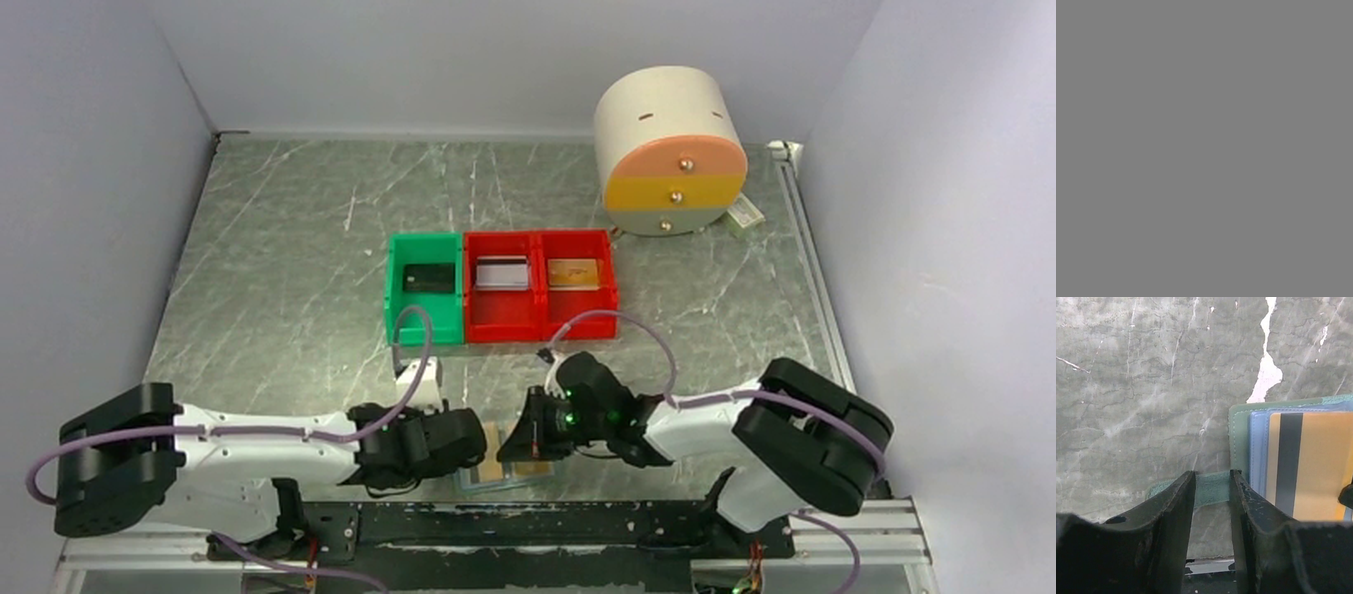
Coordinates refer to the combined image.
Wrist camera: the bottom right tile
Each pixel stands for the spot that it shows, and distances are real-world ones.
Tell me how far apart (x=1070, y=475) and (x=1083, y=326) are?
3.17 inches

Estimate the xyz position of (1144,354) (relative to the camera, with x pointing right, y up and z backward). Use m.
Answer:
(-0.032, 0.048, -0.130)

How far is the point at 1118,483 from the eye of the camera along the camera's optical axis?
149 millimetres

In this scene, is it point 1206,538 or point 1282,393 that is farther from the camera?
point 1206,538

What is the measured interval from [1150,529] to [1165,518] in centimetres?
1.5

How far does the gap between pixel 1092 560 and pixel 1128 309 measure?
0.120 metres

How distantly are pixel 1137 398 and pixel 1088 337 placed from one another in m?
0.037

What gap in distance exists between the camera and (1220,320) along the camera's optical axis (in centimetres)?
12.9

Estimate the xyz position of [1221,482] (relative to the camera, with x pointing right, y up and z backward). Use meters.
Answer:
(0.011, -0.024, -0.158)

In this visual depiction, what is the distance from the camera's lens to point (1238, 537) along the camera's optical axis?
96 mm

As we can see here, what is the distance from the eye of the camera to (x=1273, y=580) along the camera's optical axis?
4.8 centimetres

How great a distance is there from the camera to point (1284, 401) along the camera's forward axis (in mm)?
147

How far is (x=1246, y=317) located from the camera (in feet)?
0.428

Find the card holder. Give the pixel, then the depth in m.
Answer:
(1240, 439), 0.149 m

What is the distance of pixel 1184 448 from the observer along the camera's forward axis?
148 millimetres

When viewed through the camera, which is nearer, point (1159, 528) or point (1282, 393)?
point (1159, 528)

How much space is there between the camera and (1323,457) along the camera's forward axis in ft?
0.479

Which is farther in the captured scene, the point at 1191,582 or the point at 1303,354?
the point at 1191,582
